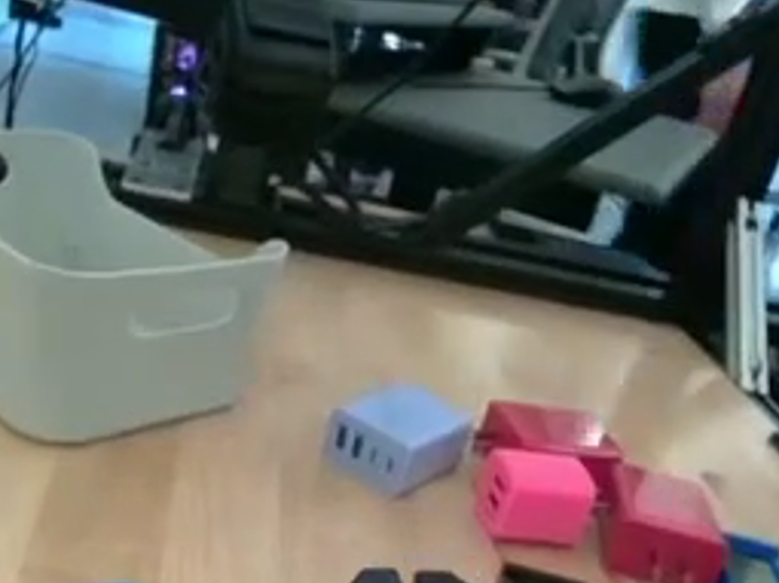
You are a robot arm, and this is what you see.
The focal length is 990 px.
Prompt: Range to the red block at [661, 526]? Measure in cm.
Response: approximately 42.1 cm

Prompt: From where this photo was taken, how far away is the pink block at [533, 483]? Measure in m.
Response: approximately 0.424 m

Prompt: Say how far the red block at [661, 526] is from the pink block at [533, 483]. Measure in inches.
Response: approximately 2.3 in

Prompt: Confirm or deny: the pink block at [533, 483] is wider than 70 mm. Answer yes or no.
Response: no

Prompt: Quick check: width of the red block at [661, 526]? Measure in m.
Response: approximately 0.049 m

